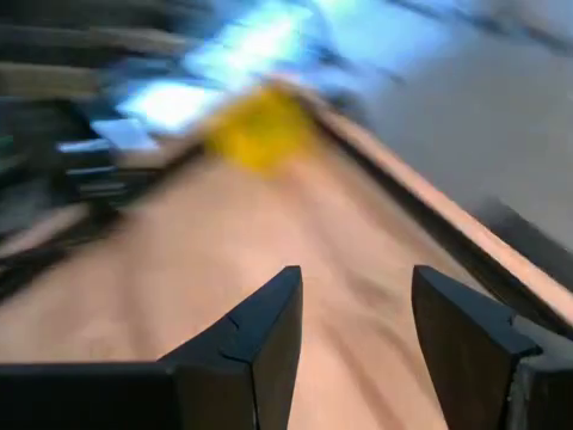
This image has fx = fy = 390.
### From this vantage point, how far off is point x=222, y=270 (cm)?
Approx. 48.5 cm.

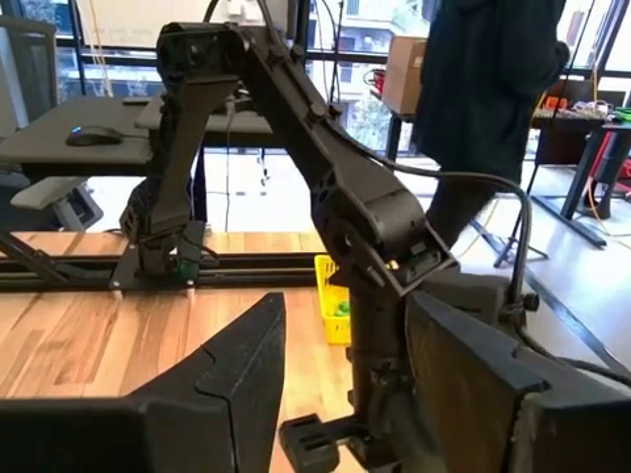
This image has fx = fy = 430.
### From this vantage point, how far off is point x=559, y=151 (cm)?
Approx. 332.0 cm.

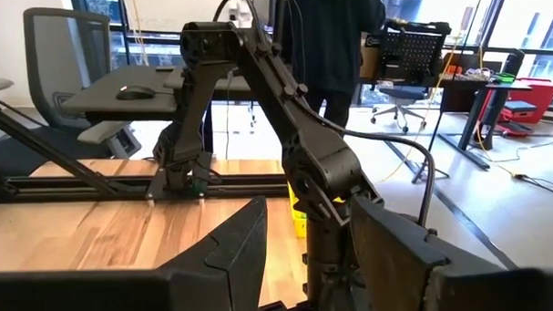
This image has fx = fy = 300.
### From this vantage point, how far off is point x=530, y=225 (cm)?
Approx. 197.5 cm.

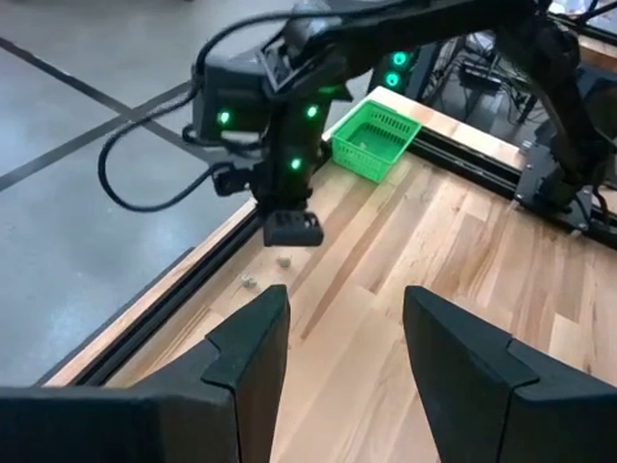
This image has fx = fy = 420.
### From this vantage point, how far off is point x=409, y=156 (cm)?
Approx. 76.2 cm.

